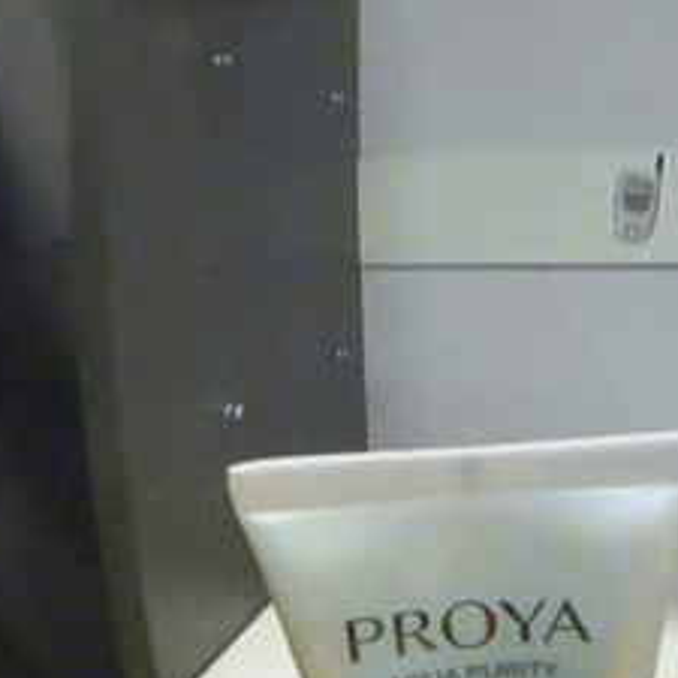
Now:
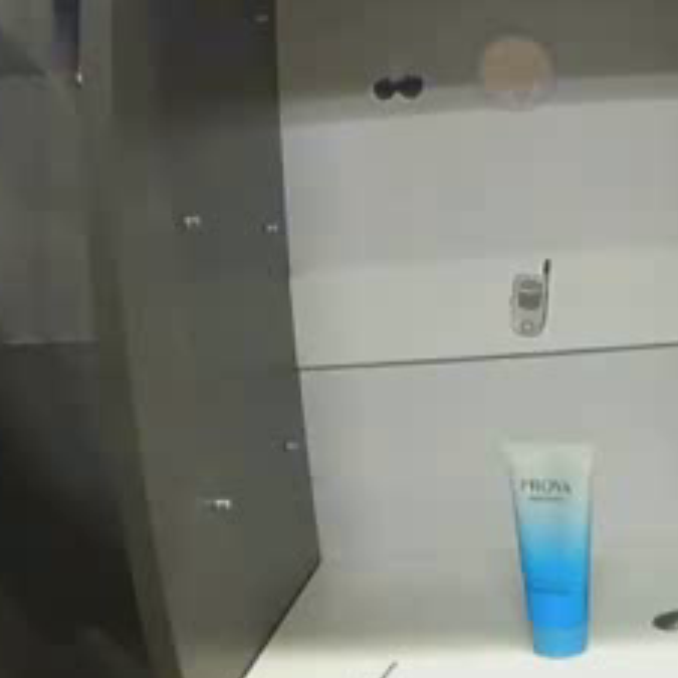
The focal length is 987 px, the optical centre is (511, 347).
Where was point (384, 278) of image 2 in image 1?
[466, 168]
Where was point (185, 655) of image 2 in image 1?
[157, 601]
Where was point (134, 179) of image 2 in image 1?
[145, 9]
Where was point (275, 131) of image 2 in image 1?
out of view
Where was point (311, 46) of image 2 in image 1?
out of view
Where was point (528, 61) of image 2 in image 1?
out of view
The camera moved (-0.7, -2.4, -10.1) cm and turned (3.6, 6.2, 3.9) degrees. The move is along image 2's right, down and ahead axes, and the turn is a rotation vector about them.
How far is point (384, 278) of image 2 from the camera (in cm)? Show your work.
In image 1: (466, 168)
Lens distortion: too large to triangulate
Depth by eye ≈ 64.9 cm
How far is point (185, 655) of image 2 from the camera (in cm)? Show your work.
In image 1: (157, 601)
Lens distortion: too large to triangulate
Depth by eye ≈ 40.7 cm
